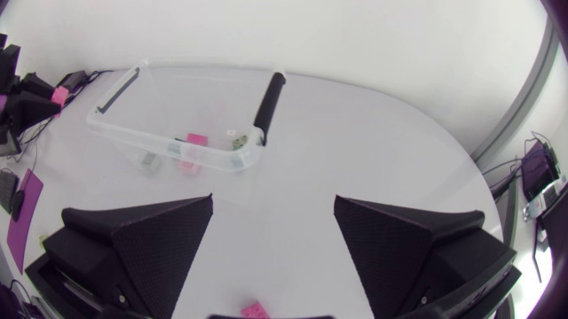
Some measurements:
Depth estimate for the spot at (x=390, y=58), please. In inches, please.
19.2 inches

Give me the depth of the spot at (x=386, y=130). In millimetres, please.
463 millimetres

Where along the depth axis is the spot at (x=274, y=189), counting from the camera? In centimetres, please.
35.4 centimetres

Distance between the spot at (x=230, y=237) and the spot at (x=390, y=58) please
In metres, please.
0.615 metres

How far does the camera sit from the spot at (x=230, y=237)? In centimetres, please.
29.7 centimetres

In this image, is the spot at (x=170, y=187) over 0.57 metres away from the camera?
No

